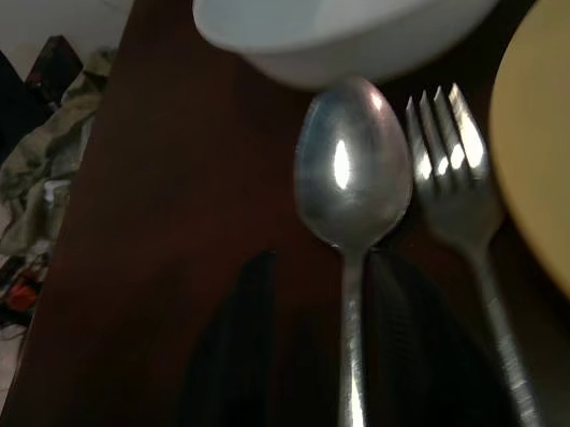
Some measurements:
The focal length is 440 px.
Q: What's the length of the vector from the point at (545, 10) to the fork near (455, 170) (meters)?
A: 0.056 m
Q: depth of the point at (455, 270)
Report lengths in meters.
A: 0.112 m
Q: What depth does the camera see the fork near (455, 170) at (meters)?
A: 0.130 m
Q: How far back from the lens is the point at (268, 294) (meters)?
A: 0.096 m
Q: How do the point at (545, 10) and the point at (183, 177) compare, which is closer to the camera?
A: The point at (545, 10)
